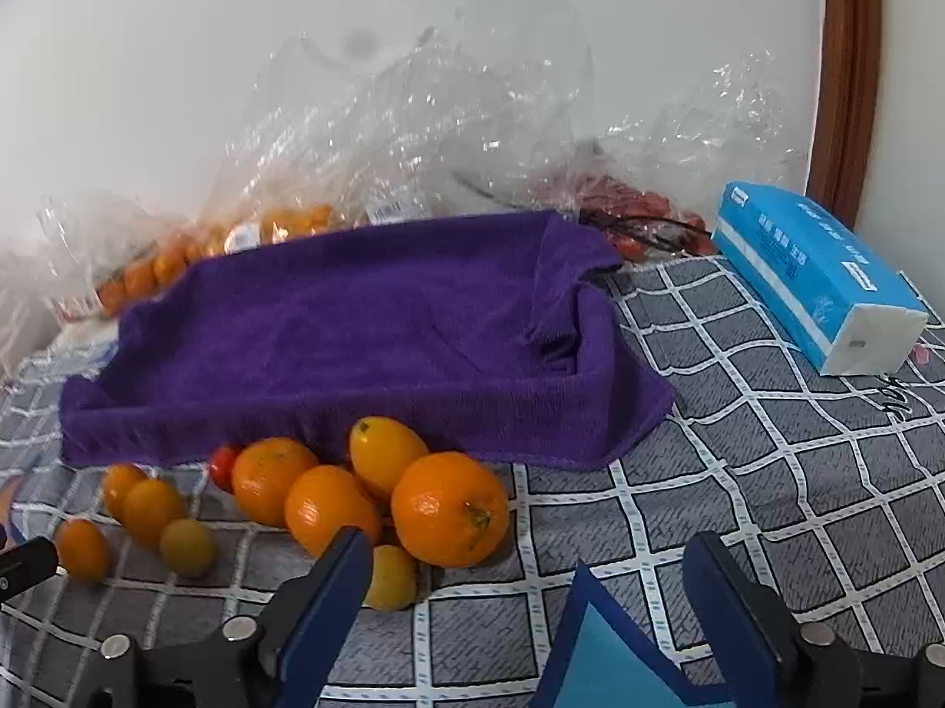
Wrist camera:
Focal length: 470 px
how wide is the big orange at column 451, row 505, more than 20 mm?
Yes.
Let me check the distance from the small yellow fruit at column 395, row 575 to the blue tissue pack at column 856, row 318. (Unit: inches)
Between the small yellow fruit at column 395, row 575 and the blue tissue pack at column 856, row 318, the distance is 10.0 in.
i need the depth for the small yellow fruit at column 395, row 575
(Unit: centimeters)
The estimated depth of the small yellow fruit at column 395, row 575 from the camera is 15.8 cm.
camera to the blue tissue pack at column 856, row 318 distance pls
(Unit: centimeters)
The camera is separated from the blue tissue pack at column 856, row 318 by 20.6 cm.
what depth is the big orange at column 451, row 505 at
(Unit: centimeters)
The big orange at column 451, row 505 has a depth from the camera of 15.8 cm.
